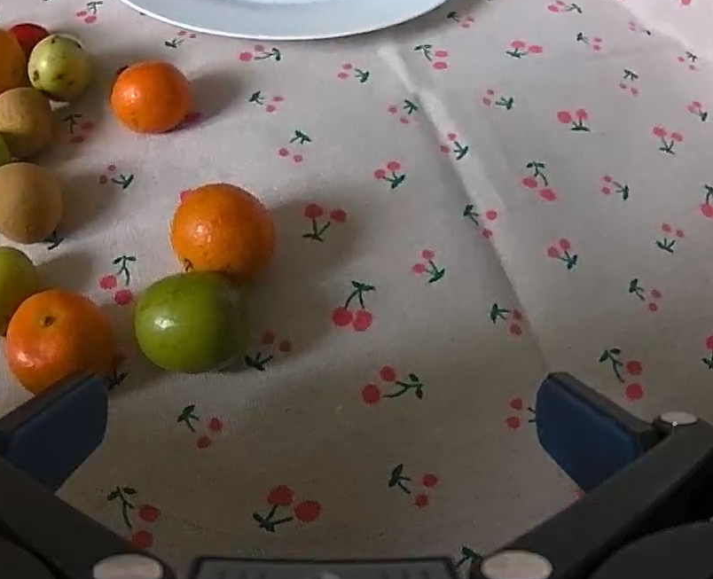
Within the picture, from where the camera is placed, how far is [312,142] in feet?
0.784

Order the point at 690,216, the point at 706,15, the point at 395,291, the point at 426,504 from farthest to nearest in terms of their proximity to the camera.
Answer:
the point at 706,15 → the point at 690,216 → the point at 395,291 → the point at 426,504

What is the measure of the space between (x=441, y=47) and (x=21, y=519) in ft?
0.853

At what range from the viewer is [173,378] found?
0.627ft

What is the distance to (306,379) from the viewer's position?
0.194 meters

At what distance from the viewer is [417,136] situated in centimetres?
24.4

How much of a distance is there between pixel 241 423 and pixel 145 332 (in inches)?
1.49

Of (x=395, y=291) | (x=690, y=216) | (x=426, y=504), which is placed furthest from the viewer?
(x=690, y=216)

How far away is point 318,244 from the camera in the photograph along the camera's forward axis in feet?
0.717

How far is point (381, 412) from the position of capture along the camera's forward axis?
18.9cm

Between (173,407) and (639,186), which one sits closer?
(173,407)

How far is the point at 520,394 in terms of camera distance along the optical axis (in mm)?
193

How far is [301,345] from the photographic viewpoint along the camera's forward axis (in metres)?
0.200

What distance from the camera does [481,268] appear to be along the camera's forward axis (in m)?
0.216

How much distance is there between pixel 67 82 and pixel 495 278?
176 mm

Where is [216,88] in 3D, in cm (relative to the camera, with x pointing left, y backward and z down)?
(5.6, -25.4, -8.1)

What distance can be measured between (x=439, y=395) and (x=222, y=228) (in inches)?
3.14

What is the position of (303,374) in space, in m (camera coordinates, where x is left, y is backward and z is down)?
(0.015, -0.195, 0.025)

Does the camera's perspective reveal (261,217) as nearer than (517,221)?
Yes

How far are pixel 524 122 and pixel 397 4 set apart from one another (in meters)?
0.080

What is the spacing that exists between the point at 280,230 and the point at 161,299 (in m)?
0.057

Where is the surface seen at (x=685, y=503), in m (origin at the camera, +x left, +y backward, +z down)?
(-0.043, -0.076, 0.029)
